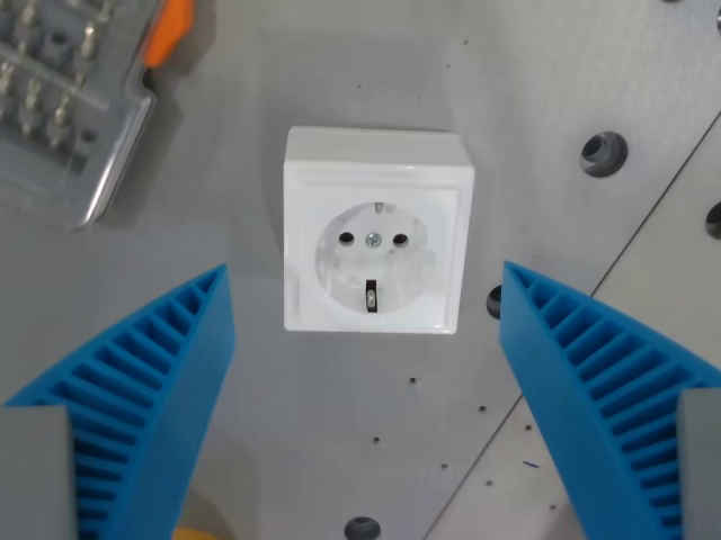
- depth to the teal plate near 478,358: teal plate not visible
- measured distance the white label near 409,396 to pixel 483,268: not in frame
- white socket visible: yes
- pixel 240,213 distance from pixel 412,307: 83 mm
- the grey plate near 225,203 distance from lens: 267 mm
